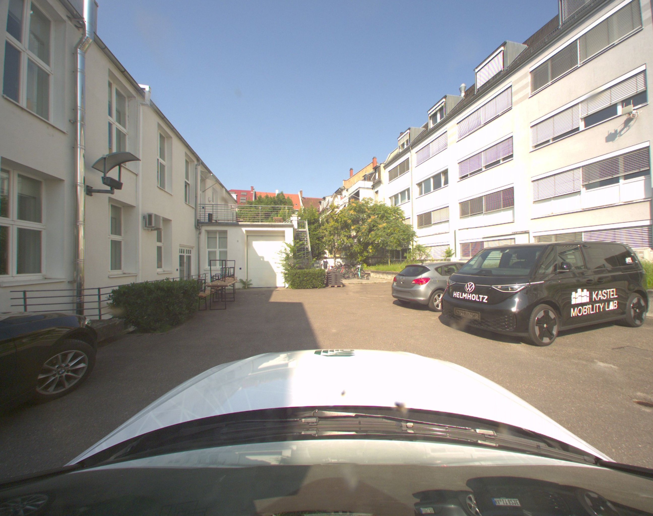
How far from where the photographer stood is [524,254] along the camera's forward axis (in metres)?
6.08

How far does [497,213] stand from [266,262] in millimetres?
15371

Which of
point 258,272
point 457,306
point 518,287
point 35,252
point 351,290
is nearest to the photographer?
point 518,287

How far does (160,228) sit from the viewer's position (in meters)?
9.75

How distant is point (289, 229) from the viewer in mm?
15667

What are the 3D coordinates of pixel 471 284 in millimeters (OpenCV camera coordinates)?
(2889, 556, 5008)

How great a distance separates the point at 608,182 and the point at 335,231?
680 inches

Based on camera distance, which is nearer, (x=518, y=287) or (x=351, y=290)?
(x=518, y=287)

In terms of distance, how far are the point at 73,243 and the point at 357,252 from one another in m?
20.4

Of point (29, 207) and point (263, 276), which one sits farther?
point (263, 276)

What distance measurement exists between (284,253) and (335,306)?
8929 millimetres

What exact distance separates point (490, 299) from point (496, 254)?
124cm

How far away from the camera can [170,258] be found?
11.5 metres

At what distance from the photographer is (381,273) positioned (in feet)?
63.0

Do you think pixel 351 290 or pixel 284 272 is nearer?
pixel 351 290

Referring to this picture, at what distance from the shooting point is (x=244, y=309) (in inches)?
301

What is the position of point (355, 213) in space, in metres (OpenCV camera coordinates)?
(2.31, -4.01, 22.81)

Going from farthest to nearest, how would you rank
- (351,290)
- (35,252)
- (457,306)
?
(351,290) > (35,252) > (457,306)

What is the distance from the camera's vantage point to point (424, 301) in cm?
718

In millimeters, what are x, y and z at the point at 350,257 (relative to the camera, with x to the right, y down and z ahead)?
(1967, 136, 25304)

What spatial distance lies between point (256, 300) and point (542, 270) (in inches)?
335

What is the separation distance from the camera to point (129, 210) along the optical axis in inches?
344

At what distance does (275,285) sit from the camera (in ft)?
53.0
